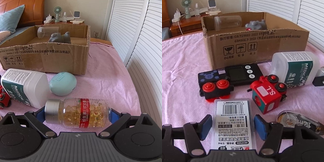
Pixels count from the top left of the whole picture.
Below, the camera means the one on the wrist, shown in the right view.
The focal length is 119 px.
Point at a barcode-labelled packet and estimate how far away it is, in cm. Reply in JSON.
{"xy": [234, 124], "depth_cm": 14.8}
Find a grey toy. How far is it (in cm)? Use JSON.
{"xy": [255, 25], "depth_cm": 29.8}
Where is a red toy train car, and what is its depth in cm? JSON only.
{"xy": [267, 96], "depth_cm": 15.8}
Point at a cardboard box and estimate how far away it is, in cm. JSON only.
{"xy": [254, 46], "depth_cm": 22.1}
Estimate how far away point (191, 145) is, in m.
0.065
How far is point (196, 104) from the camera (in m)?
0.185
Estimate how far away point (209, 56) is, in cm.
21.4
